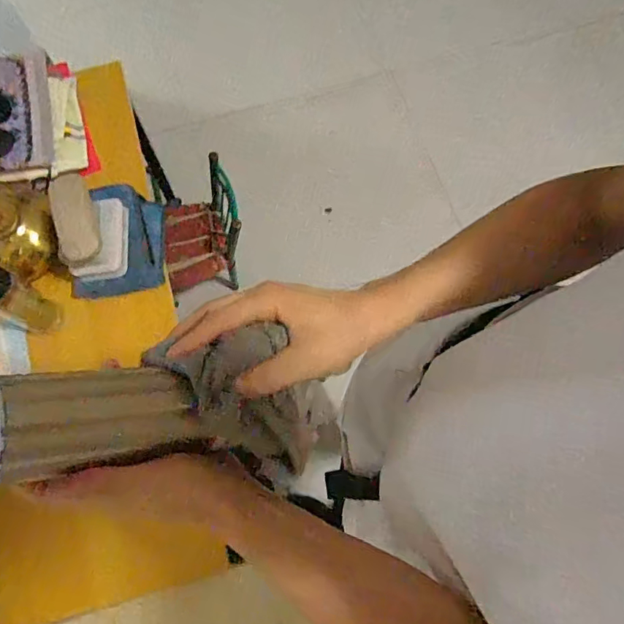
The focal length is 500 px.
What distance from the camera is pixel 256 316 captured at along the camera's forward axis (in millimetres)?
366

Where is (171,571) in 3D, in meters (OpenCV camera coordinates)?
(-0.228, 0.417, 0.799)

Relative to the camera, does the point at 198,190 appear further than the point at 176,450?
Yes

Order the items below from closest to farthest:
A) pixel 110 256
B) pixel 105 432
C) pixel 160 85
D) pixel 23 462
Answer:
pixel 23 462 < pixel 105 432 < pixel 110 256 < pixel 160 85

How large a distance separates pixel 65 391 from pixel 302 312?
17.3 centimetres

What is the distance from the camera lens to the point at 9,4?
980 millimetres

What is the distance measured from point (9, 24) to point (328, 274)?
102.4cm

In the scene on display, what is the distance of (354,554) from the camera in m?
0.396

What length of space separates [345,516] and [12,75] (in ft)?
3.346

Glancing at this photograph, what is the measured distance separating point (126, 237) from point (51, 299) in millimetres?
166

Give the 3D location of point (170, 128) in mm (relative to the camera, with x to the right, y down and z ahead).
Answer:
(-424, -550, 1446)

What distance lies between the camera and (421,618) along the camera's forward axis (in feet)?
1.211

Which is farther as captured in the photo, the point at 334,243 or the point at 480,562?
the point at 334,243

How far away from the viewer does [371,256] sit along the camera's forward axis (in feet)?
4.889

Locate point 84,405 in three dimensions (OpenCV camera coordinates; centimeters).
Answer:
(-14.8, 6.0, 31.4)

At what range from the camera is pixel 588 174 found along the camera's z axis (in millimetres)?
445

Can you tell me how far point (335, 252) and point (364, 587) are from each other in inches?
46.93

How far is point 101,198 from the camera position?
86.1cm

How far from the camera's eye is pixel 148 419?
0.335 meters

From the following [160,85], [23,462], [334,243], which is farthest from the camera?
[334,243]

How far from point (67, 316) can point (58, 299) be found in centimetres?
3.6

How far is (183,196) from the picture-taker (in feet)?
5.310
